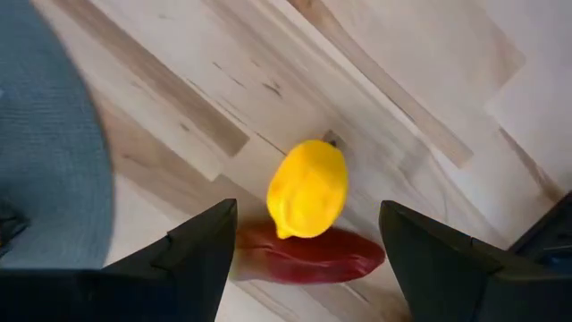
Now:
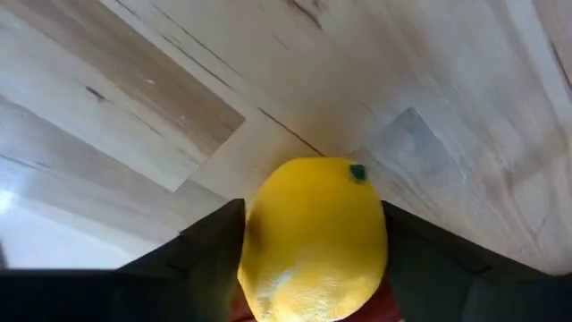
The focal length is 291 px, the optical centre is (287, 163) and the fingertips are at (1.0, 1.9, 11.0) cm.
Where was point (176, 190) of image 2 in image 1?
[213, 181]
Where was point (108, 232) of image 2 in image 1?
[173, 209]
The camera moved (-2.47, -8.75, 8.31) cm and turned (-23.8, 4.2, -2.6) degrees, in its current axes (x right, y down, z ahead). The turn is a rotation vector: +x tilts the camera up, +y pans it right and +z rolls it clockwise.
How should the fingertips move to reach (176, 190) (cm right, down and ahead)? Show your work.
Match in image 1: (213, 181)
Lens distortion: small
With the camera's turn undone = (213, 181) rotated by (23.8, -4.2, 2.6) degrees = (186, 50)
Parallax in y = 50 - 190 = -140 px
Pixels from centre = 50 - 163 = -113 px
Depth = (focal length * move down - pixels from centre * move ahead) / parallax = (291 * (-8.75) - (-113) * 8.31) / (-140) = (-2546.25 - (-939.03)) / (-140) = -1607.22 / (-140) = 11.5 cm
Right of the camera = (x - centre x) * depth / focal length = (176 - 287) * 11.5 / 291 = -4.4 cm
Down from the camera = (y - centre y) * depth / focal length = (190 - 163) * 11.5 / 291 = 1.1 cm
Offset = (right, down, depth) - fingertips = (-4.4, 1.1, 11.5) - (1.0, 1.9, 11.0) = (-5.4, -0.8, 0.5) cm
Is that point where the fingertips would close? no
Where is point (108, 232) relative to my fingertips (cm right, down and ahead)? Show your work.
Match in image 1: (173, 209)
Lens distortion: small
With the camera's turn undone = (173, 209) rotated by (23.8, -4.2, 2.6) degrees = (145, 79)
Parallax in y = 79 - 232 = -153 px
Pixels from centre = 79 - 163 = -84 px
Depth = (focal length * move down - pixels from centre * move ahead) / parallax = (291 * (-8.75) - (-84) * 8.31) / (-153) = (-2546.25 - (-698.04)) / (-153) = -1848.21 / (-153) = 12.1 cm
Right of the camera ≈ -7.6 cm
Down from the camera ≈ 2.9 cm
Offset = (right, down, depth) - fingertips = (-7.6, 2.9, 12.1) - (1.0, 1.9, 11.0) = (-8.6, 1.0, 1.1) cm
Is that point where the fingertips would close? no
